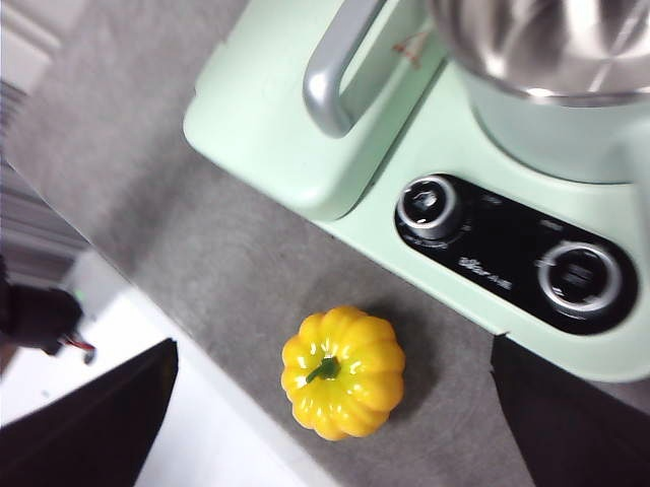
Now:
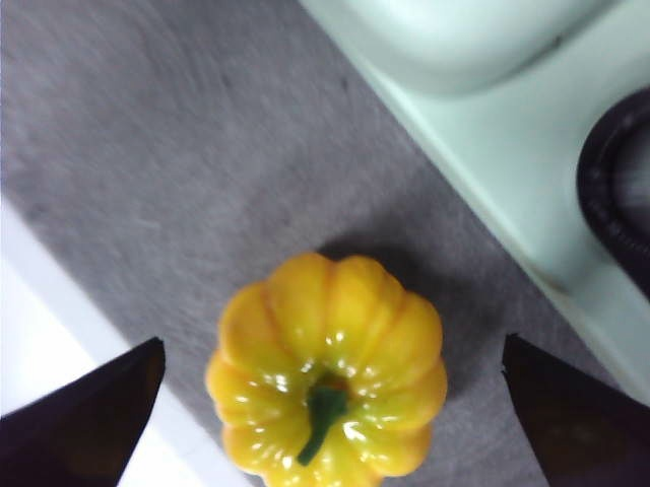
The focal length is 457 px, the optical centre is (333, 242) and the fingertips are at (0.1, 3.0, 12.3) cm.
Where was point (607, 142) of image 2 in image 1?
[403, 199]
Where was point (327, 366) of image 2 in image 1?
[324, 350]
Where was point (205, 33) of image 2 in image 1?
[270, 239]
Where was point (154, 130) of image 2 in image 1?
[256, 289]
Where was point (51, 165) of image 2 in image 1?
[216, 321]
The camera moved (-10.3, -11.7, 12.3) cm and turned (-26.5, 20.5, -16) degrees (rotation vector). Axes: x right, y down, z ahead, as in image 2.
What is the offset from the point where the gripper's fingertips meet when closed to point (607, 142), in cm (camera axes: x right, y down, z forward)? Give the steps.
Match in image 1: (403, 199)
Lens distortion: small
With the camera's turn undone = (403, 199) rotated by (26.5, -20.5, 16) degrees = (279, -41)
Parallax in x = 279 - 607 = -328 px
Pixels from centre = 279 - 333 = -54 px
Depth = (focal length * move right - pixels from centre * move ahead) / parallax = (457 * (-10.3) - (-54) * 12.3) / (-328) = (-4707.1 - (-664.2)) / (-328) = -4042.9 / (-328) = 12.3 cm
Right of the camera = (x - centre x) * depth / focal length = (607 - 333) * 12.3 / 457 = 7.4 cm
Down from the camera = (y - centre y) * depth / focal length = (142 - 242) * 12.3 / 457 = -2.7 cm
Offset = (right, down, depth) - fingertips = (7.4, -2.7, 12.3) - (0.1, 3.0, 12.3) = (7.3, -5.7, 0.0) cm
Would closing now pinch that exact spot? no
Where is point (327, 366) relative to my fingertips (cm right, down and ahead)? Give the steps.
Match in image 1: (324, 350)
Lens distortion: small
With the camera's turn undone = (324, 350) rotated by (26.5, -20.5, 16) degrees = (149, 103)
Parallax in y = 103 - 366 = -263 px
Pixels from centre = 103 - 242 = -139 px
Depth = (focal length * move down - pixels from centre * move ahead) / parallax = (457 * (-11.7) - (-139) * 12.3) / (-263) = (-5346.9 - (-1709.7)) / (-263) = -3637.2 / (-263) = 13.8 cm
Right of the camera = (x - centre x) * depth / focal length = (327 - 333) * 13.8 / 457 = -0.2 cm
Down from the camera = (y - centre y) * depth / focal length = (366 - 242) * 13.8 / 457 = 3.7 cm
Offset = (right, down, depth) - fingertips = (-0.2, 3.7, 13.8) - (0.1, 3.0, 12.3) = (-0.3, 0.7, 1.5) cm
Would closing now pinch that exact spot? maybe
